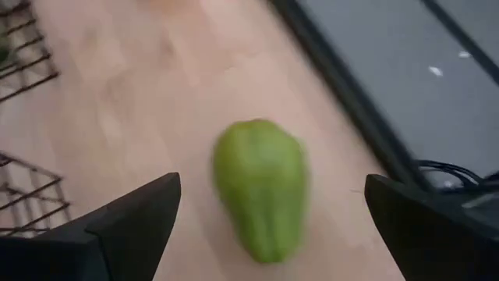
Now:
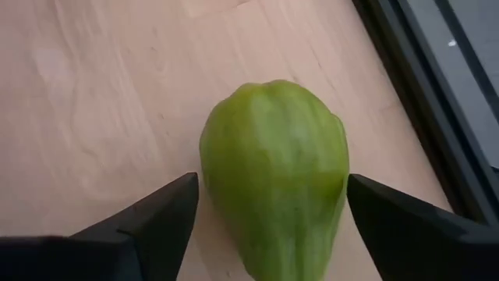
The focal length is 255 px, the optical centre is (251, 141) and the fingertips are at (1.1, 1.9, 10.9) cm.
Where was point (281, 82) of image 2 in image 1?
[258, 120]
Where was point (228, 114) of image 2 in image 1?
[224, 143]
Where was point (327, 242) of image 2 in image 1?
[295, 221]
